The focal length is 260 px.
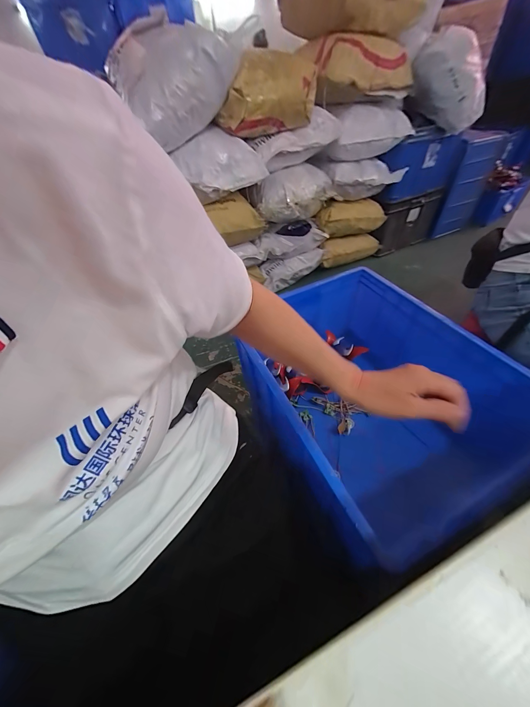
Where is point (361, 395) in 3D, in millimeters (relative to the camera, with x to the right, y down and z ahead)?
(112, 49, 305)

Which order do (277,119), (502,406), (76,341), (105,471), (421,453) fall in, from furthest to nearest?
(277,119), (421,453), (502,406), (105,471), (76,341)

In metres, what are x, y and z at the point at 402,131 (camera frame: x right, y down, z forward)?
(0.703, -1.130, 1.333)

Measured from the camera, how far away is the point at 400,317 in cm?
63.1

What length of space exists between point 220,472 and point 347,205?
5.144 ft

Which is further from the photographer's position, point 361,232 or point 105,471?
point 361,232

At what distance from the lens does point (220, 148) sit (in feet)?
3.547

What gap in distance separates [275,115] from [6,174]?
1.292m

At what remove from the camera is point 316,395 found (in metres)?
0.714

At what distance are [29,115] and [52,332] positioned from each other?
0.092m

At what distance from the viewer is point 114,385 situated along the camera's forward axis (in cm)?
16.7

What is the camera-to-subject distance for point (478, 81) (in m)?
1.243

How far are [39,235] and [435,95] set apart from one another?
1.858 meters

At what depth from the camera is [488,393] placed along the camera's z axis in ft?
1.670

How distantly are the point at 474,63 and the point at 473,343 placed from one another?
159.2 cm

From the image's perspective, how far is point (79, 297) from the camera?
13.9 cm

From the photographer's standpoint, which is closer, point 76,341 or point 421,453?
point 76,341

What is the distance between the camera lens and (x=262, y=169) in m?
1.104

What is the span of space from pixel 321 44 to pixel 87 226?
1.719 meters

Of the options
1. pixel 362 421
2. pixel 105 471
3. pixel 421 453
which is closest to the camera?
pixel 105 471

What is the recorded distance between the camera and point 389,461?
61.9 centimetres

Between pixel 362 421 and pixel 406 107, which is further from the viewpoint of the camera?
pixel 406 107

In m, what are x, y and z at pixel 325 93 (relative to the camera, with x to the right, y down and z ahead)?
(0.263, -1.128, 1.135)
